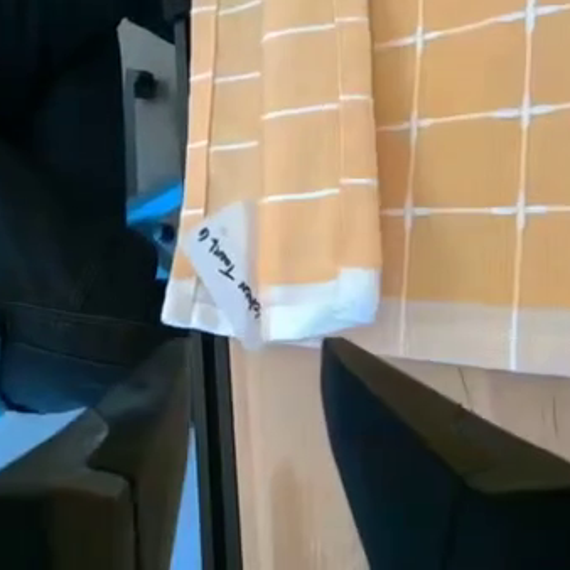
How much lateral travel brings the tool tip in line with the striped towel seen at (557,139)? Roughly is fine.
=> 10 centimetres to the right
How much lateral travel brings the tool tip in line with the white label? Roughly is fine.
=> 1 centimetre to the left
